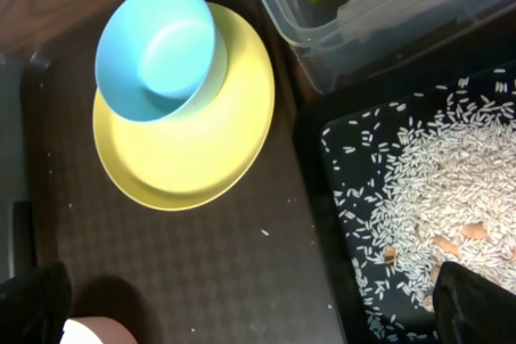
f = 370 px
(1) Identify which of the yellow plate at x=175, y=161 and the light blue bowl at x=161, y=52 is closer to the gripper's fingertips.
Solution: yellow plate
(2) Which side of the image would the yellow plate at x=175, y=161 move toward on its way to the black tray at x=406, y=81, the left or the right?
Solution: right
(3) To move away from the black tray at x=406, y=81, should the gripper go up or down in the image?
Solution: down
